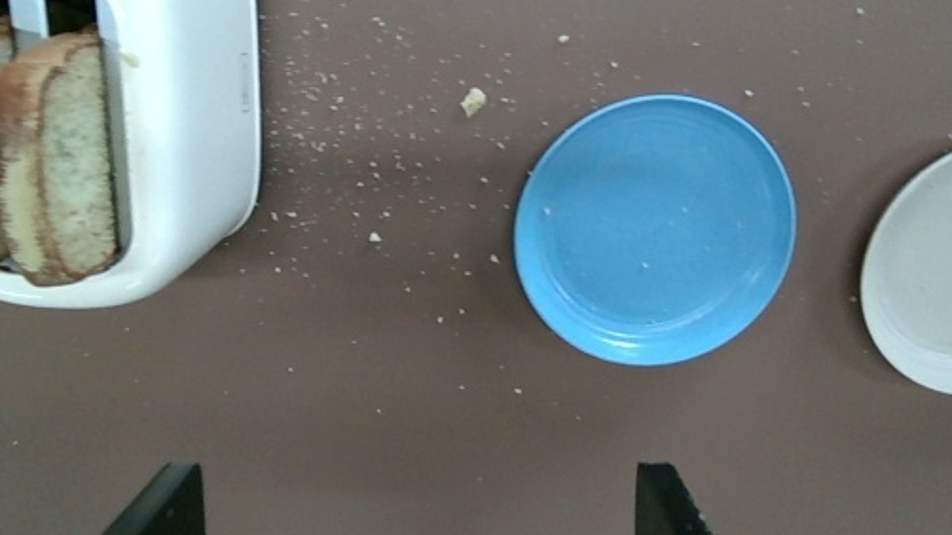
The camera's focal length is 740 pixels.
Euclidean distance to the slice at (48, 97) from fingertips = 232mm.
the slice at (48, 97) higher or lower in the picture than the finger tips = Higher.
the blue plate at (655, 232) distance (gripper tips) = 397mm.
